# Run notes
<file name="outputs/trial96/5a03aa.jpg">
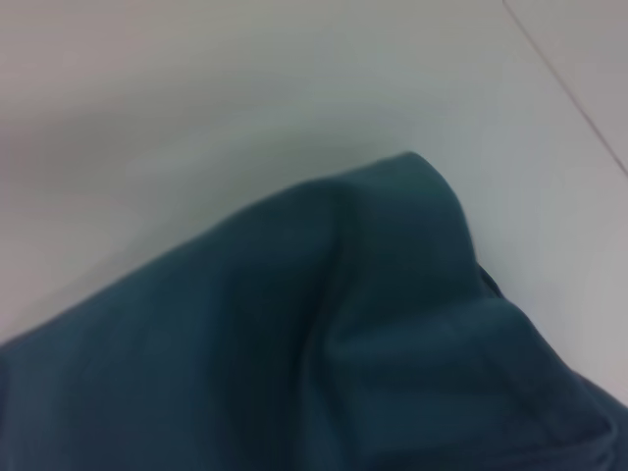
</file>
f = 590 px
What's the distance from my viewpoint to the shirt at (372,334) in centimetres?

23.7

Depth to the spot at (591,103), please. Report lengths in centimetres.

37.2

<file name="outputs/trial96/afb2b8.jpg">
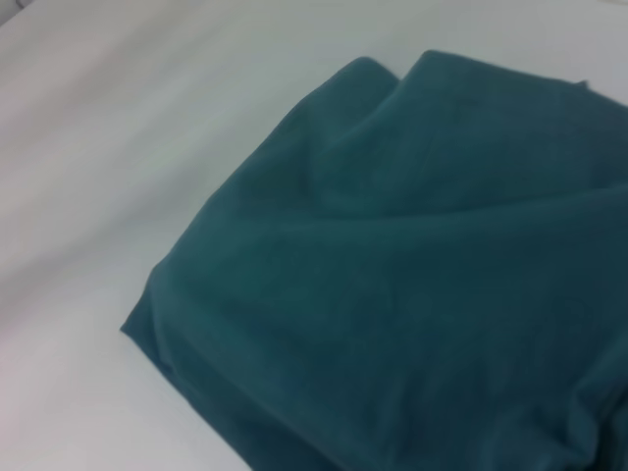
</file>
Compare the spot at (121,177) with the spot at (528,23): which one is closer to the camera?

spot at (528,23)

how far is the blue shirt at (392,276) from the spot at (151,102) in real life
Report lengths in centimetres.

30.7

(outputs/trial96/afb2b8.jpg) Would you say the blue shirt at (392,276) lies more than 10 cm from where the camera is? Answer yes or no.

yes

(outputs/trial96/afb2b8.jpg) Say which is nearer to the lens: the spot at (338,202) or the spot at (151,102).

spot at (338,202)

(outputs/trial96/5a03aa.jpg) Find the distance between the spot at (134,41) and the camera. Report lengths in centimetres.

29.1

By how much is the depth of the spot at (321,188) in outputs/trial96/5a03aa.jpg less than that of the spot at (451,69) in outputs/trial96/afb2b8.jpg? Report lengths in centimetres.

12.3

